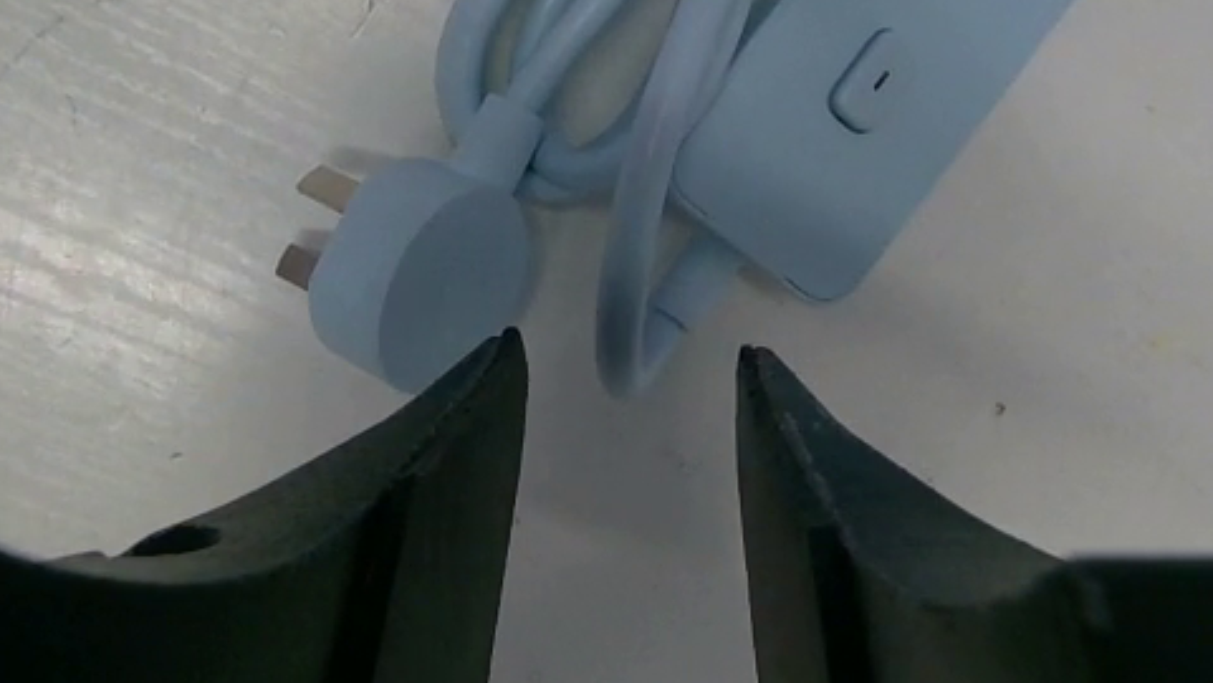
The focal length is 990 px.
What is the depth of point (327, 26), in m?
0.17
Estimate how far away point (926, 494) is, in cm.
8.9
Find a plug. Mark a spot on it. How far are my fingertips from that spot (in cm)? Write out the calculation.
Where the fingertips would meet: pixel (629, 364), depth: about 14.9 cm
Plug: pixel (423, 271), depth: about 15.3 cm
Ahead = object depth - fingertip depth = 15.3 - 14.9 = 0.4 cm
Right of the fingertips: about -3.2 cm
Down from the fingertips: about -1.4 cm
Distance = sqrt(ahead^2 + right^2 + down^2) = sqrt(0.4^2 + (-3.2)^2 + (-1.4)^2) = 3.5 cm
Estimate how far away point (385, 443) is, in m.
0.10
